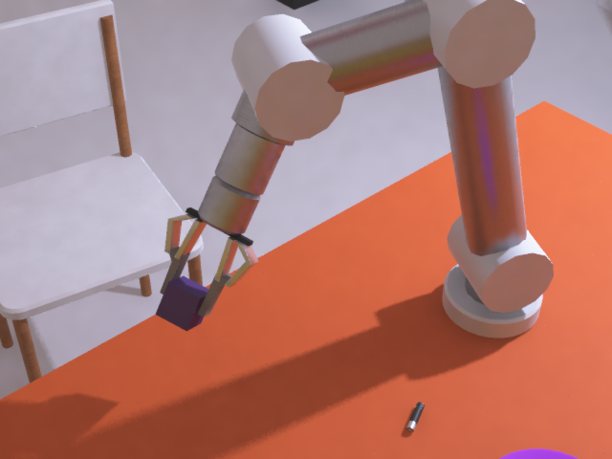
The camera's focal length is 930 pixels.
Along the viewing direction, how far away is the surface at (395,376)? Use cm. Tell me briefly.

The surface at (395,376) sits about 123cm away.

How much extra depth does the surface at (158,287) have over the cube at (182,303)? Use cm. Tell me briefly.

Just about 140cm.

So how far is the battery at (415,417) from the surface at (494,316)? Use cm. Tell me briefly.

roughly 20cm

